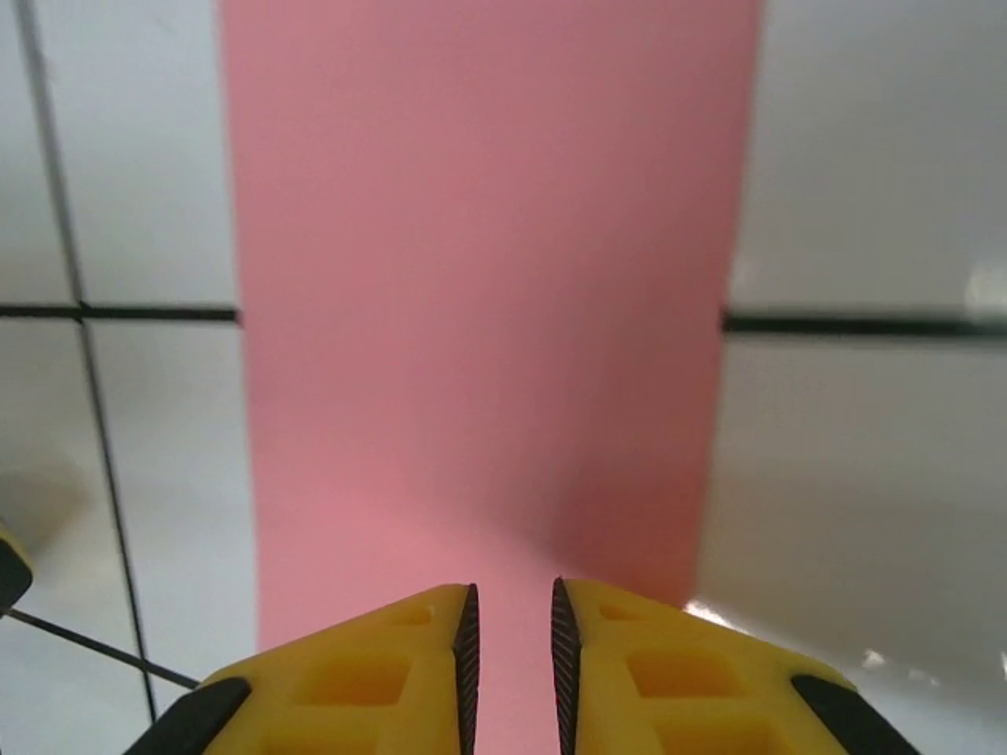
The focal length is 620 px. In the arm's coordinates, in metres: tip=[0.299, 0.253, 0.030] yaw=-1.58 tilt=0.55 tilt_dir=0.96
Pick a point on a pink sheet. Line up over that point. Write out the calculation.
Pink sheet: pixel (488, 189)
Spot straight below the gripper: (560, 566)
Gap right in the image ≈ -0.011 m
Gap up in the image ≈ 0.064 m
Image right, in the arm's axes = (cos(yaw), sin(yaw)) = (cos(-1.58), sin(-1.58)) = (-0.009, -1.000)
Image up, in the arm's axes = (-sin(yaw), cos(yaw)) = (1.000, -0.009)
Move = gap right × image right + gap up × image up = -0.011 × (-0.009, -1.000) + 0.064 × (1.000, -0.009) = (0.064, 0.010) m
New position = tip + move = (0.299, 0.253) + (0.064, 0.010) = (0.363, 0.263) m
Distance to move = √(0.064² + 0.010²) = 0.065 m
Lined up before moving (within 0.02 m)? 0.065 ≥ 0.02, so no
